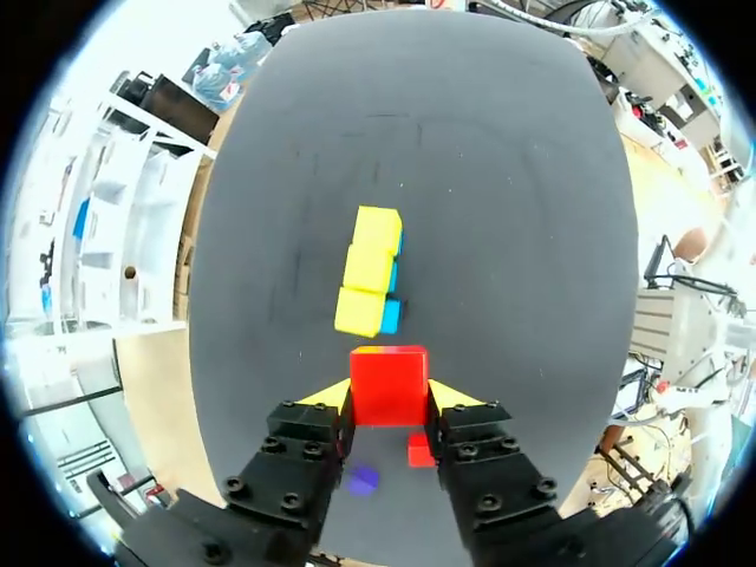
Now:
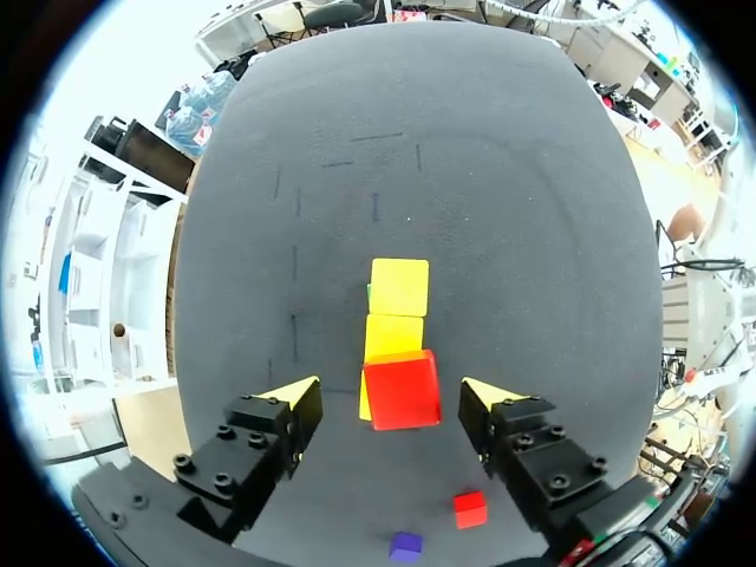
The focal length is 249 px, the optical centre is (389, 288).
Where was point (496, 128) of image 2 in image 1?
[495, 118]
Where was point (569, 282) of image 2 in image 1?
[538, 261]
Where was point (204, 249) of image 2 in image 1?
[228, 196]
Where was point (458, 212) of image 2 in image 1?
[445, 185]
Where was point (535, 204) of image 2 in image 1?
[517, 188]
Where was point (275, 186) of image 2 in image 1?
[296, 147]
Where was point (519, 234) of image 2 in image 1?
[496, 211]
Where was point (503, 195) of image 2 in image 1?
[488, 176]
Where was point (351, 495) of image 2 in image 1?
hidden
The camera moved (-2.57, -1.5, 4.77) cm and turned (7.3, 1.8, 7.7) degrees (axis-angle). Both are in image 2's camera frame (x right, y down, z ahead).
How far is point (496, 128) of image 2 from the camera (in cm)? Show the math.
In image 1: (495, 118)
Lens distortion: too large to triangulate
Depth by eye: about 22.8 cm
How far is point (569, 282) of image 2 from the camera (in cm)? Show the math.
In image 1: (538, 261)
Lens distortion: too large to triangulate
Depth by eye: about 20.0 cm
